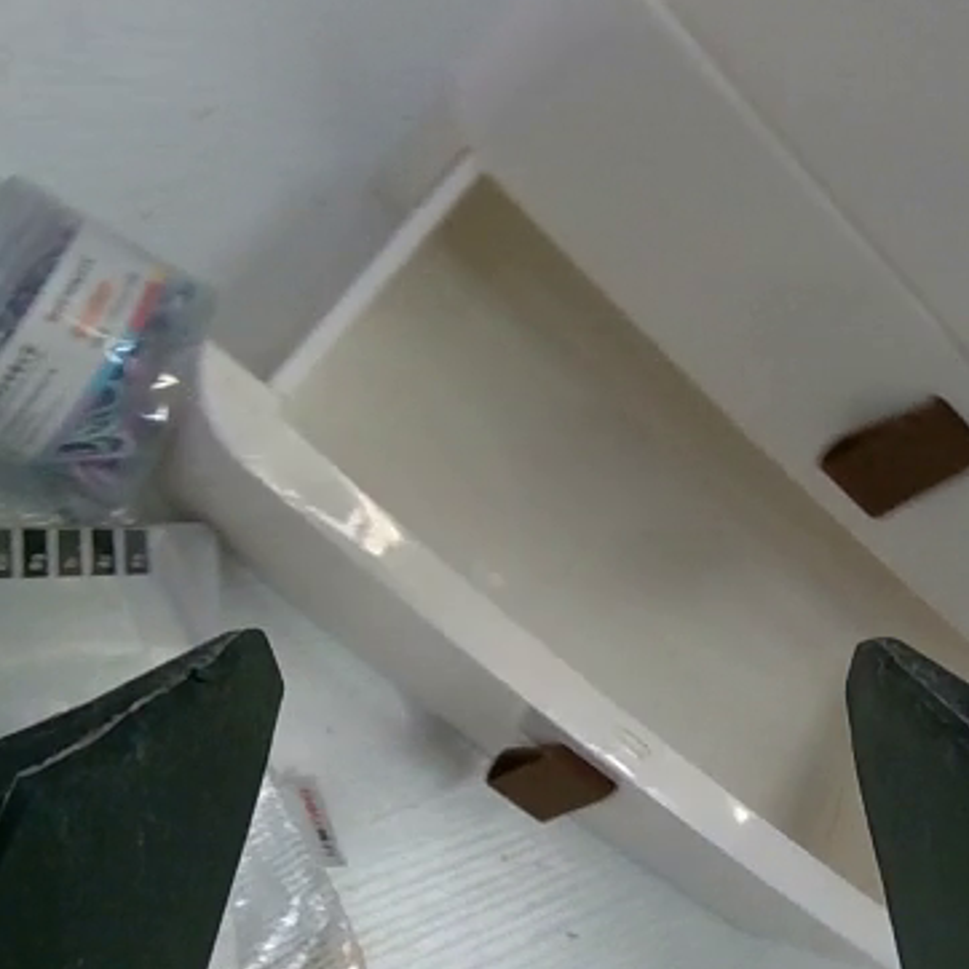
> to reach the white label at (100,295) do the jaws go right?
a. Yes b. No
b
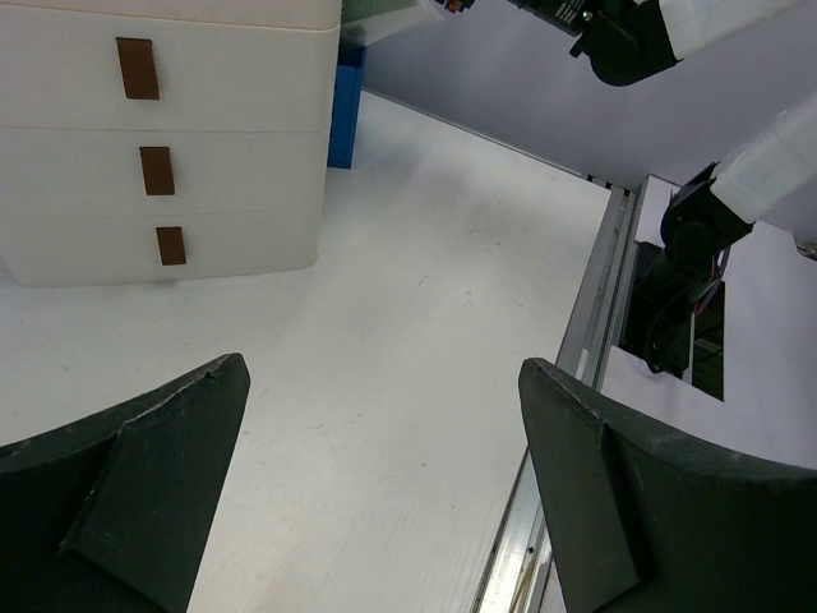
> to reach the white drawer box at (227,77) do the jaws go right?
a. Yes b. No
b
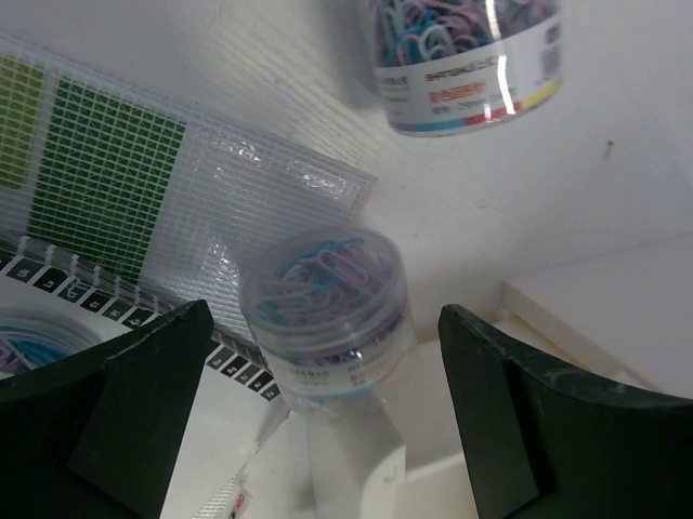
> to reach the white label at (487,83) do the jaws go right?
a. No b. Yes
b
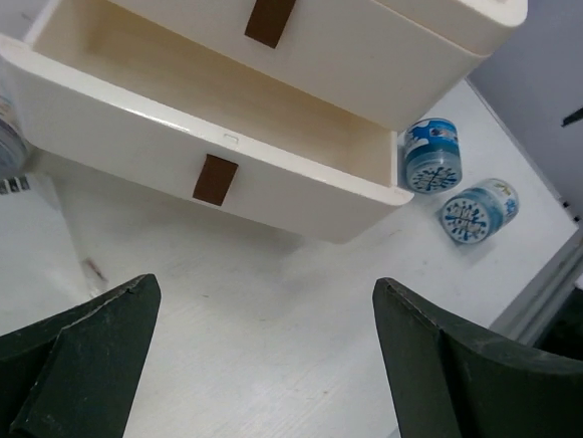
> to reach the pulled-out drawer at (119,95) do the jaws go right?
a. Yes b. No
b
